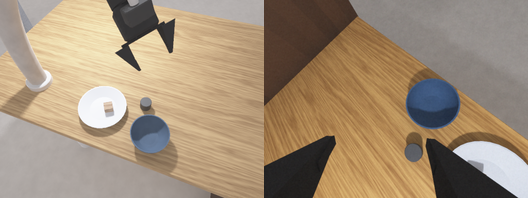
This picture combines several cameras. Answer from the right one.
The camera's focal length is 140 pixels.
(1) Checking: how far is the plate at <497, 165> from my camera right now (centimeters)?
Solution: 26.3 centimeters.
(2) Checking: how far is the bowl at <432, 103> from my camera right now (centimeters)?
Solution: 33.3 centimeters.
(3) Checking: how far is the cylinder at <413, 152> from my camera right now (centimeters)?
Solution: 28.5 centimeters.
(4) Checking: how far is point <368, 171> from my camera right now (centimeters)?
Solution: 32.8 centimeters.
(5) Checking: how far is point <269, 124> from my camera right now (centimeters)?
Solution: 46.0 centimeters.
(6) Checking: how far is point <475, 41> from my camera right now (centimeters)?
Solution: 112.9 centimeters.
